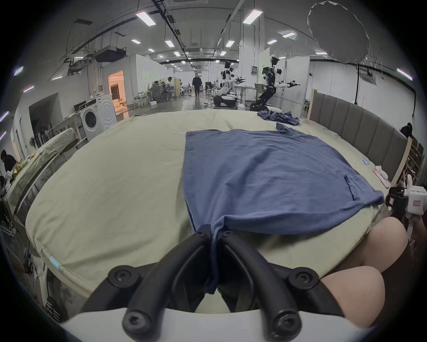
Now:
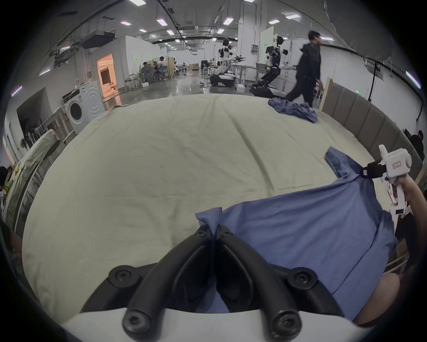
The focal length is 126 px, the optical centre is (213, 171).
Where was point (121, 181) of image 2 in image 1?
[155, 146]
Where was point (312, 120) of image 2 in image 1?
[293, 123]
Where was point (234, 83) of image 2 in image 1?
[235, 103]
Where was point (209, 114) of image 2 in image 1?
[211, 120]
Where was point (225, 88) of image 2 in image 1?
[227, 108]
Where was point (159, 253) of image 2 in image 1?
[179, 167]
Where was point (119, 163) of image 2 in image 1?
[152, 140]
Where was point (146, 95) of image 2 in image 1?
[155, 113]
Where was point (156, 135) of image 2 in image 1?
[176, 129]
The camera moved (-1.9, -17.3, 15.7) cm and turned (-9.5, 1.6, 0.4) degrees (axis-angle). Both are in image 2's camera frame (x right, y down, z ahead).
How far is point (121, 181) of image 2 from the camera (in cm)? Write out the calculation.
Match in image 1: (155, 146)
Lens distortion: too large to triangulate
Depth ≈ 22.6 cm
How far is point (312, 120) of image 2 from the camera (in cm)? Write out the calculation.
Match in image 1: (293, 123)
Lens distortion: too large to triangulate
Depth ≈ 53.6 cm
